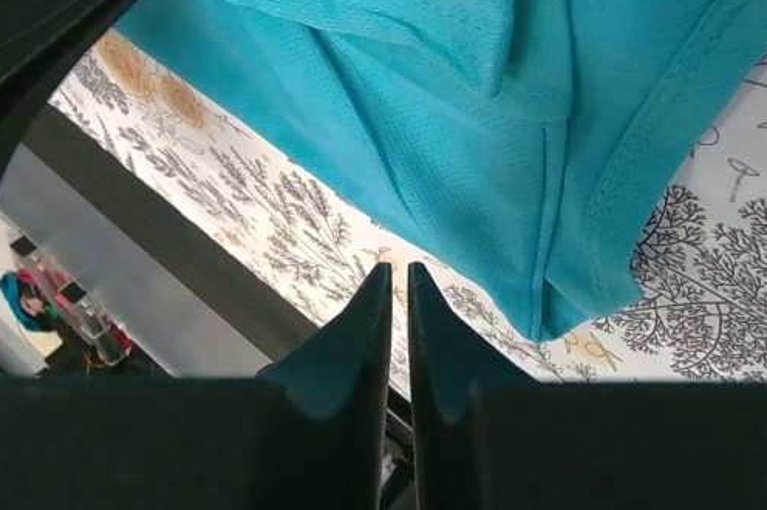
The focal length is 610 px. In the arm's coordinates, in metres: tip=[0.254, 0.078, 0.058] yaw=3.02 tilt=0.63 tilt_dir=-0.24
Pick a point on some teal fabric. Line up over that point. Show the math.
Teal fabric: at (490, 20)
Spot straight below the gripper: (486, 178)
Offset right in the image ≈ 0.003 m
Offset up in the image ≈ 0.057 m
Image right, in the arm's axes = (cos(yaw), sin(yaw)) = (cos(3.02), sin(3.02)) = (-0.993, 0.121)
Image up, in the arm's axes = (-sin(yaw), cos(yaw)) = (-0.121, -0.993)
Move = offset right × image right + offset up × image up = 0.003 × (-0.993, 0.121) + 0.057 × (-0.121, -0.993) = (-0.010, -0.056) m
Goal = tip + move = (0.254, 0.078) + (-0.010, -0.056) = (0.244, 0.022) m
Length of the move = √((-0.010)² + (-0.056)²) = 0.057 m
Lined up already (within 0.02 m)? 0.057 ≥ 0.02, so no
